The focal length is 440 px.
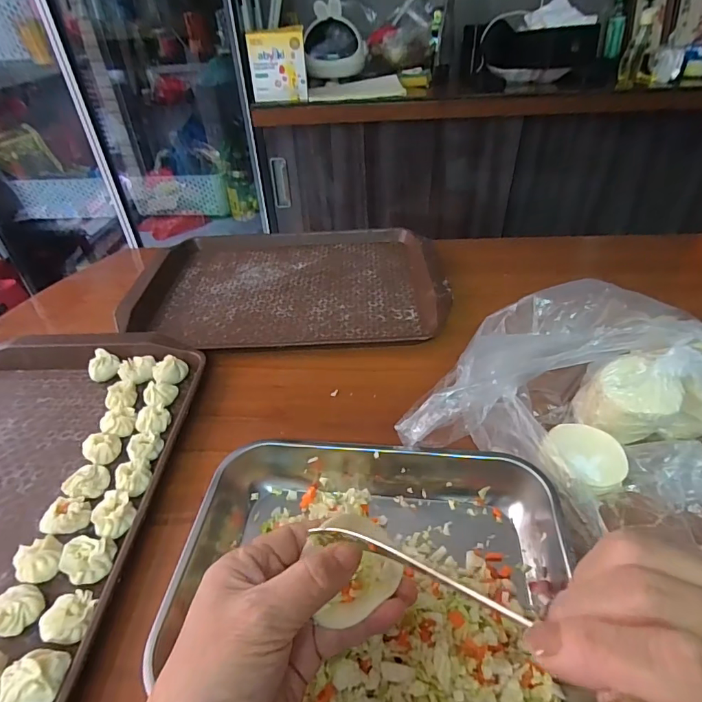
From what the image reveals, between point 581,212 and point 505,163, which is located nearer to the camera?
point 505,163

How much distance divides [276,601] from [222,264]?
586 millimetres

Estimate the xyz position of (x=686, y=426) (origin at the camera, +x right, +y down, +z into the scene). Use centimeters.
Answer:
(29.4, 6.7, 39.0)

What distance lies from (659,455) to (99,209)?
224.2 centimetres

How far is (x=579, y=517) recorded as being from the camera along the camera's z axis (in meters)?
0.316

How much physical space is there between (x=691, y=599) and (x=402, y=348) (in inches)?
15.08

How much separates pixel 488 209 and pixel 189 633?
1385mm

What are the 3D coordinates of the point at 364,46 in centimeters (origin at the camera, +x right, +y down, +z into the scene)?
(4.0, -91.3, 133.2)

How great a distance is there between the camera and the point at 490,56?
4.418 ft

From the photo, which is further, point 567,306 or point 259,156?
point 259,156

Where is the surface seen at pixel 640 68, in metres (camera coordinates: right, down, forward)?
(0.822, -0.802, 1.262)

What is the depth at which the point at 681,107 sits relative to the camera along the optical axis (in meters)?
1.256

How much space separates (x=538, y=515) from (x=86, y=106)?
1.481 m

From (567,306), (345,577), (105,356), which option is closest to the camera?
(345,577)

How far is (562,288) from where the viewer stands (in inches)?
16.50

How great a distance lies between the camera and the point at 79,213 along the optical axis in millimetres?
1829

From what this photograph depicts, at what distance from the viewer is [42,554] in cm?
31.9

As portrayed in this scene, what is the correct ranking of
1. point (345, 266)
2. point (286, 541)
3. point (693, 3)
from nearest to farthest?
point (286, 541), point (345, 266), point (693, 3)

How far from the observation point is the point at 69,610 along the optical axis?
290 millimetres

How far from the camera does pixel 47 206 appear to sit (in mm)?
1649

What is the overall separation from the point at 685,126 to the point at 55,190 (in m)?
2.102

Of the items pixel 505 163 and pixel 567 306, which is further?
pixel 505 163

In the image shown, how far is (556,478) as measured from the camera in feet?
1.121
